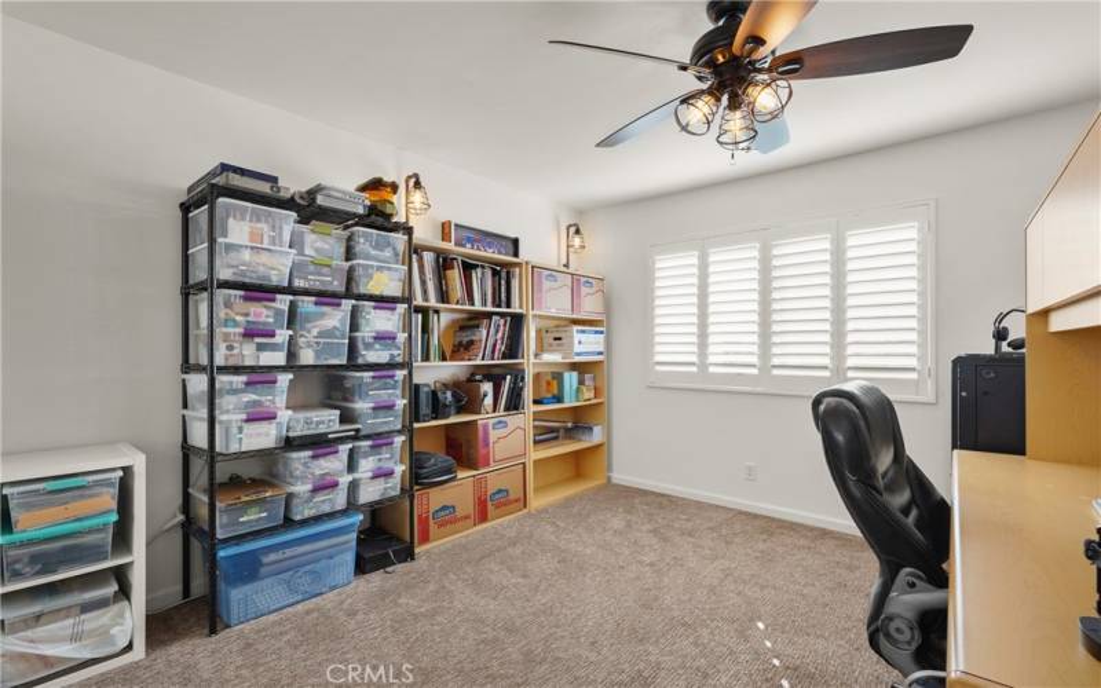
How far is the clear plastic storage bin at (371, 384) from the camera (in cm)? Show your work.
Edge pixels: (327, 388), (404, 385)
Real size ≈ 39.2 cm
Size in the image = sqrt((404 - 327)^2 + (388 - 385)^2) = 77 px
Focal length ≈ 510 px
Distance from the camera = focal length * real size / size in the image = 510 * 39.2 / 77 = 259.6 cm
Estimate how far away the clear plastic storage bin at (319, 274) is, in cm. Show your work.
Edge pixels: (290, 271), (347, 278)
Real size ≈ 26.3 cm
Size in the image = sqrt((347 - 290)^2 + (278 - 271)^2) = 57 px
Distance from the camera = focal length * real size / size in the image = 510 * 26.3 / 57 = 235.3 cm
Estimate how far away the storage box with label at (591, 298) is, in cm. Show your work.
Edge pixels: (589, 275), (589, 317)
Real size ≈ 33.2 cm
Size in the image = 317 - 275 = 42 px
Distance from the camera = focal length * real size / size in the image = 510 * 33.2 / 42 = 403.1 cm
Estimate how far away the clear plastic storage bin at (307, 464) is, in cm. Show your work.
Edge pixels: (272, 472), (349, 460)
Real size ≈ 35.8 cm
Size in the image = sqrt((349 - 272)^2 + (472 - 460)^2) = 78 px
Distance from the camera = focal length * real size / size in the image = 510 * 35.8 / 78 = 234.1 cm
